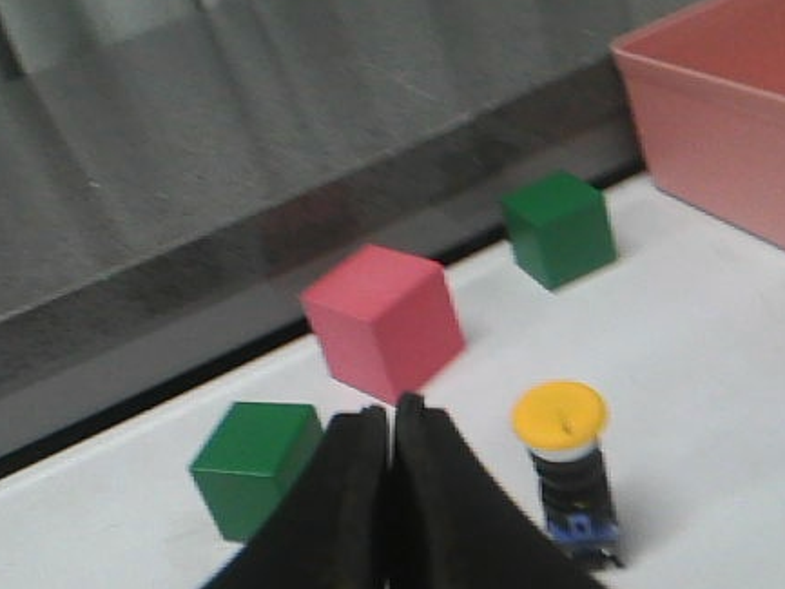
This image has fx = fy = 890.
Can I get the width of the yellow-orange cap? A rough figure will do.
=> 0.04 m
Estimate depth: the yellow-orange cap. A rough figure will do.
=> 0.34 m
